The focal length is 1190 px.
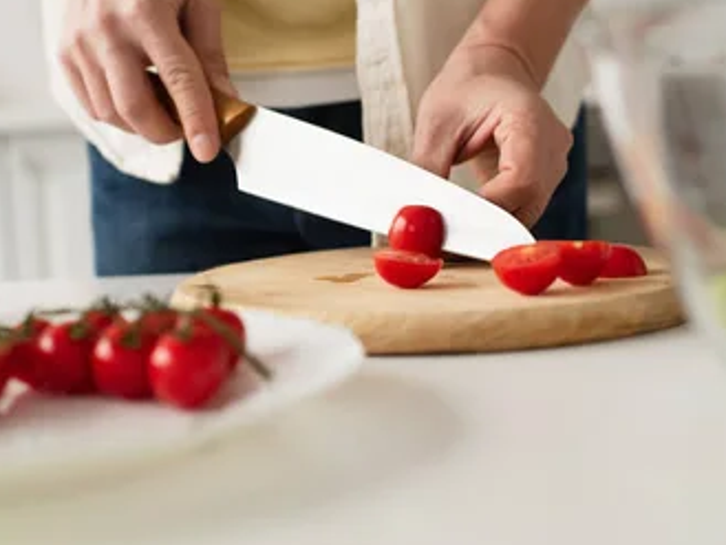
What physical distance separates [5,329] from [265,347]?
0.37 feet

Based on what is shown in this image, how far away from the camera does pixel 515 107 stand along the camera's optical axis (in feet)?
2.77

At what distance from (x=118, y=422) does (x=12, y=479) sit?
0.07 meters

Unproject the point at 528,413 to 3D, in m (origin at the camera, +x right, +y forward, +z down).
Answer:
(0.07, 0.50, 0.06)

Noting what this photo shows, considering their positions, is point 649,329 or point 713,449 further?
point 649,329

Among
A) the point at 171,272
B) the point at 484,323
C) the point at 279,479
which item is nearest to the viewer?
the point at 279,479

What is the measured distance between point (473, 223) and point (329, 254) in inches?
6.2

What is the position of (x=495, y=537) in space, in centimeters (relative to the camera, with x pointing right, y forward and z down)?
(4, 36, 8)

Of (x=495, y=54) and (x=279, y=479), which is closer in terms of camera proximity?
(x=279, y=479)

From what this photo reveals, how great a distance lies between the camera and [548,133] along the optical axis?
0.85m

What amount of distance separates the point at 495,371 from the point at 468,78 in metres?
0.37

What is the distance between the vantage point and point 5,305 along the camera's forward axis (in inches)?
31.4

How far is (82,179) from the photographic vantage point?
2.06 metres

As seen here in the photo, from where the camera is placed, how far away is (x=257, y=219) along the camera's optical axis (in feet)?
3.42

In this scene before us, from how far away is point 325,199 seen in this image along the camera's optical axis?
873 millimetres

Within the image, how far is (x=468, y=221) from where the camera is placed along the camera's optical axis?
0.80 meters

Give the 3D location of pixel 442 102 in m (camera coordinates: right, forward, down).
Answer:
(0.06, 0.90, -0.13)

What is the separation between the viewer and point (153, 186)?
1.06 metres

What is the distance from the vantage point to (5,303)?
2.65ft

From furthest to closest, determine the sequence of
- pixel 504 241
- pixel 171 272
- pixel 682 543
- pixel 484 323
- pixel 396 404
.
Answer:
pixel 171 272
pixel 504 241
pixel 484 323
pixel 396 404
pixel 682 543

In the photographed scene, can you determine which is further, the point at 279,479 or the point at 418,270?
the point at 418,270

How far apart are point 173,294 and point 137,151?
0.28 meters

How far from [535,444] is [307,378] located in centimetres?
9
